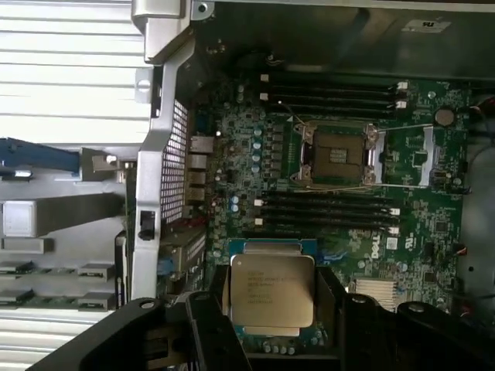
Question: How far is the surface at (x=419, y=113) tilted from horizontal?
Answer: 3°.

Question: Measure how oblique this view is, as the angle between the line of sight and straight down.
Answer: 4°.

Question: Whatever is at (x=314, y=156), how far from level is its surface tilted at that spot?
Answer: 5°.

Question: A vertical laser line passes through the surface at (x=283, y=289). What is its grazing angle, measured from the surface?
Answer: 87°.

